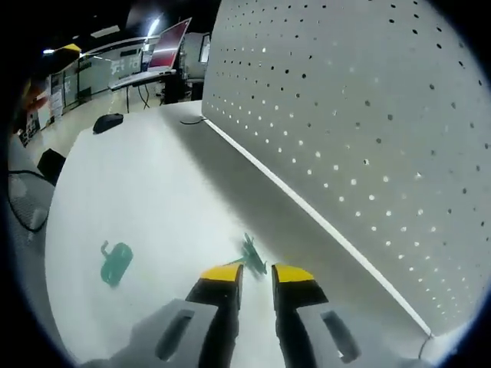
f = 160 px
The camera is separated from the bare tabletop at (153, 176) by 7.8 inches.
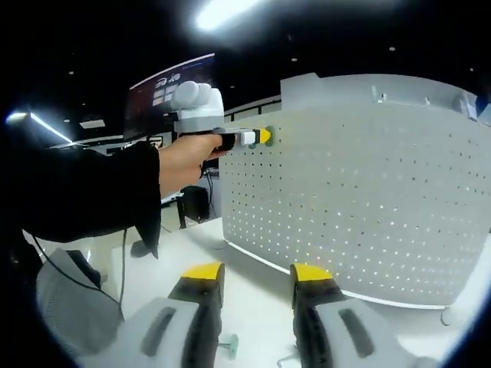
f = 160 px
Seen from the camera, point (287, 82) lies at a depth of 106.3 inches.
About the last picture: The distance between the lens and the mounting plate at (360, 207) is 9.0 inches.
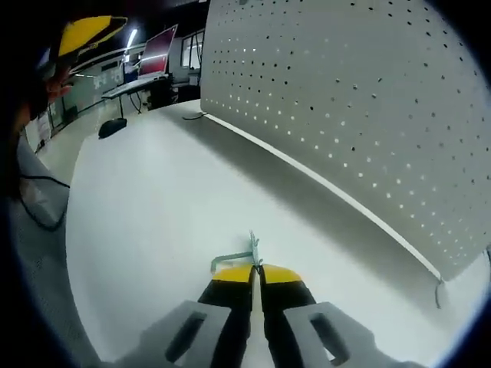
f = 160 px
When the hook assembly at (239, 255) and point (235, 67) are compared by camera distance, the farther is point (235, 67).
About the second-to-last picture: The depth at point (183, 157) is 7.4 inches.
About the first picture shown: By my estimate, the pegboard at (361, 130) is 4.8 inches from the camera.
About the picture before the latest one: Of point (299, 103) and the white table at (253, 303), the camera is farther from point (299, 103).
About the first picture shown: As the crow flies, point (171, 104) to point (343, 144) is 21.2 inches.
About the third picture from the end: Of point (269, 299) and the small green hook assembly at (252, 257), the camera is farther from the small green hook assembly at (252, 257).
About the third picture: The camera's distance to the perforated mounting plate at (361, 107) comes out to 5.8 inches.
